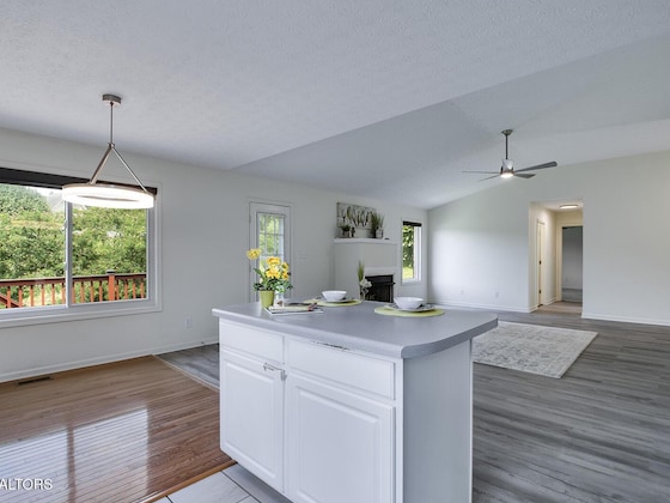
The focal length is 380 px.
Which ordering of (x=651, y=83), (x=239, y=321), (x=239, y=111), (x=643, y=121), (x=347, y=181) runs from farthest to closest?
(x=347, y=181) > (x=643, y=121) > (x=651, y=83) > (x=239, y=111) > (x=239, y=321)

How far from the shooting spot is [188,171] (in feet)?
15.5

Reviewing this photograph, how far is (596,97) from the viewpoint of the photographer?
161 inches

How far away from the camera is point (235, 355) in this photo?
6.67 feet

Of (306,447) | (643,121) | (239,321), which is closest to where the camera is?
(306,447)

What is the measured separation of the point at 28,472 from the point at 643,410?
13.6 ft

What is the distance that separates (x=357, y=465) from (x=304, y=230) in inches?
194

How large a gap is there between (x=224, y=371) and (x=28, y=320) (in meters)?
2.73

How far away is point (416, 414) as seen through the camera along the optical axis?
4.45ft

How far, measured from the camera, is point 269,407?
1.79m

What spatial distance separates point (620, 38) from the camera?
2.24 m

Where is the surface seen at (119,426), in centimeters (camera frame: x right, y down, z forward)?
(-151, 123, 261)

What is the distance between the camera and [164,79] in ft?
8.43

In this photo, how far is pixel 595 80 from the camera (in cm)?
371

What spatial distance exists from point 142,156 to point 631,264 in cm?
769

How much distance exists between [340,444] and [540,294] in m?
8.27

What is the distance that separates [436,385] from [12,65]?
302 centimetres

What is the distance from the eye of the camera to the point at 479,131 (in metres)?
5.03

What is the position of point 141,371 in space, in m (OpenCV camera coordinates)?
(-1.96, 1.22, 3.79)

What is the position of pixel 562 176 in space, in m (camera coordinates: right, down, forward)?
(4.33, -1.42, 7.29)

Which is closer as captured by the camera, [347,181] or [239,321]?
[239,321]

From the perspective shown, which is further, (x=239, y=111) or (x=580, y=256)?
(x=580, y=256)

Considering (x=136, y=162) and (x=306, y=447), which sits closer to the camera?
(x=306, y=447)
